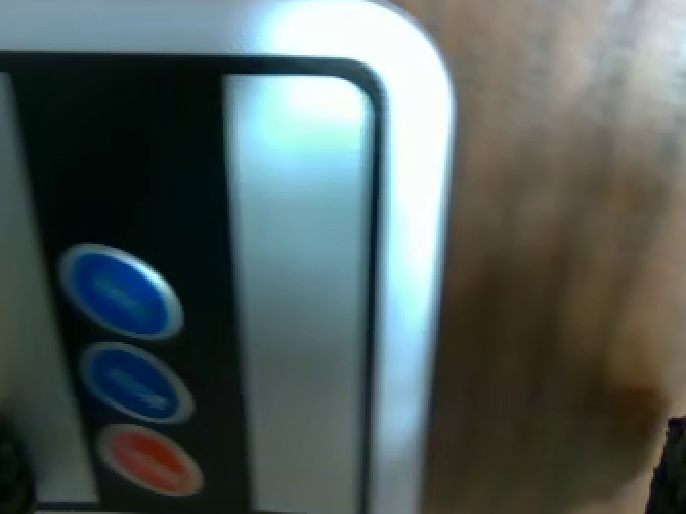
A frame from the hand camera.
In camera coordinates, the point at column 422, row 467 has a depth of 11.2 centimeters.
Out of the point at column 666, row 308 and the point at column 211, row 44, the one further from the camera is the point at column 666, row 308.
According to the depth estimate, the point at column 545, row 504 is 11.2 centimeters from the camera.
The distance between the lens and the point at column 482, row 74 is 8.2 centimeters.
